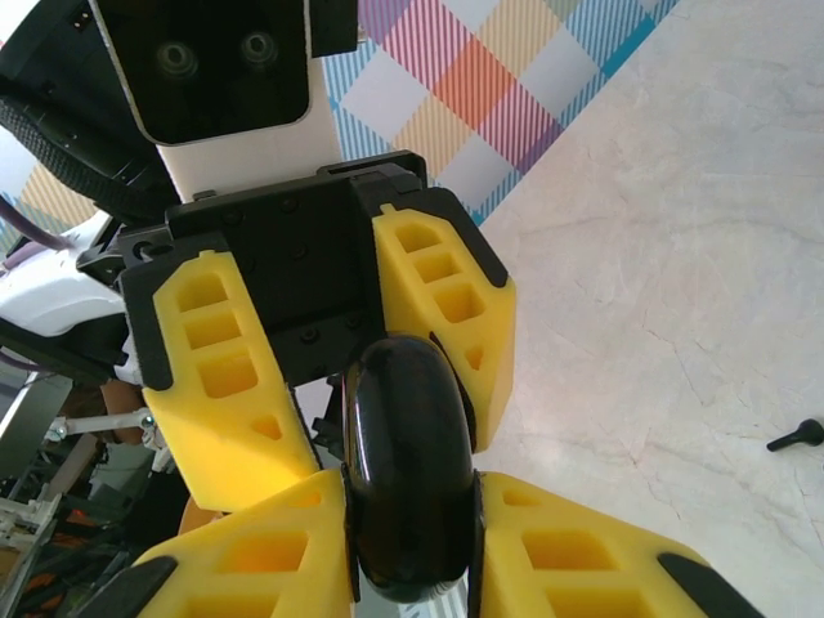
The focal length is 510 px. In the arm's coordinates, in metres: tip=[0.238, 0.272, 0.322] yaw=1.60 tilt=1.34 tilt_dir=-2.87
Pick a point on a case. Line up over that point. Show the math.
Case: at (406, 451)
Where the gripper would land: (414, 501)
Gap right in the image ≈ 0.015 m
Gap up in the image ≈ -0.001 m
Image right, in the arm's axes = (cos(yaw), sin(yaw)) = (cos(1.60), sin(1.60)) = (-0.029, 1.000)
Image up, in the arm's axes = (-sin(yaw), cos(yaw)) = (-1.000, -0.029)
Move = gap right × image right + gap up × image up = 0.015 × (-0.029, 1.000) + (-0.001) × (-1.000, -0.029) = (0.001, 0.015) m
Target = tip + move = (0.238, 0.272) + (0.001, 0.015) = (0.239, 0.287) m
Distance to move = √(0.001² + 0.015²) = 0.015 m
Lined up before moving (within 0.02 m)? 0.015 < 0.02, so yes
